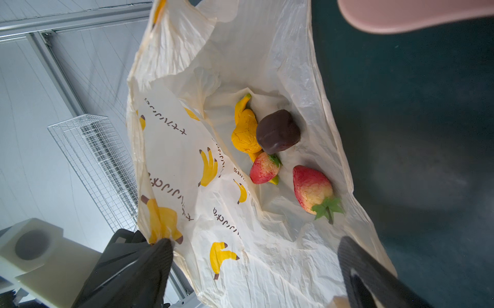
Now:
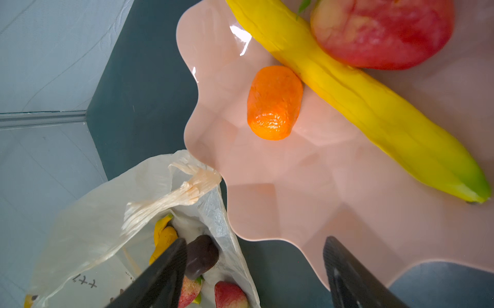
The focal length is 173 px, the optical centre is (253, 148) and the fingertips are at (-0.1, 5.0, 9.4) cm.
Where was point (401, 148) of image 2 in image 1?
out of view
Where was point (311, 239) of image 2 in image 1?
out of view
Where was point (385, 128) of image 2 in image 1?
out of view
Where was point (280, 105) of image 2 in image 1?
out of view
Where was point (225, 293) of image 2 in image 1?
[305, 175]
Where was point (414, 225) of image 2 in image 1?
out of view
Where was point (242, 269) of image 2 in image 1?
[333, 150]
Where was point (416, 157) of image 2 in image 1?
out of view
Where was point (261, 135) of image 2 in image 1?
out of view
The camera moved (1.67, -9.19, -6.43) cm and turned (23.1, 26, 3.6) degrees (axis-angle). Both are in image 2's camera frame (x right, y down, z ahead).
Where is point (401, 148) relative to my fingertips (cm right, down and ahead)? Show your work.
In image 1: out of view, so can't triangulate
Depth by eye ≈ 10.6 cm
Right of the camera = (x − centre x) × depth ÷ focal length = (401 − 253) × 10.6 ÷ 173 = 9.1 cm
Down from the camera = (y − centre y) × depth ÷ focal length = (148 − 148) × 10.6 ÷ 173 = 0.0 cm
From the fingertips = (right, down, depth) − fingertips = (9.1, 0.0, 10.6) − (-0.1, 5.0, 9.4) = (9.2, -5.0, 1.2) cm
Between the fingers? no
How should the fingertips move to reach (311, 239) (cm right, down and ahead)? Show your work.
In image 1: out of view, so can't triangulate
Depth by eye ≈ 14.2 cm
Right of the camera ≈ 4.8 cm
Down from the camera ≈ 7.0 cm
From the fingertips = (right, down, depth) − fingertips = (4.8, 7.0, 14.2) − (-0.1, 5.0, 9.4) = (4.9, 2.0, 4.8) cm
Between the fingers? no
